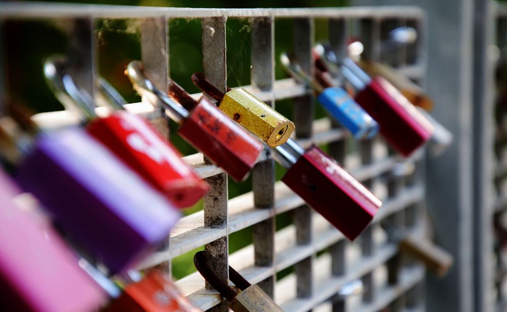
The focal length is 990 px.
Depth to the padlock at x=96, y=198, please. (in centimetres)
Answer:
24.0 centimetres
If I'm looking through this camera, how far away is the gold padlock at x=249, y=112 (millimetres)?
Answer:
310 millimetres
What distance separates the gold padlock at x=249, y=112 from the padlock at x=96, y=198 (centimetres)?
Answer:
8.3 centimetres
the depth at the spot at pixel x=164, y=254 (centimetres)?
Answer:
31.6 centimetres
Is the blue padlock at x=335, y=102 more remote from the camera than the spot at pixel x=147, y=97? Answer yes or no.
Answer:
Yes
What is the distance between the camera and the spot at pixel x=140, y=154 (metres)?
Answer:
0.258 metres
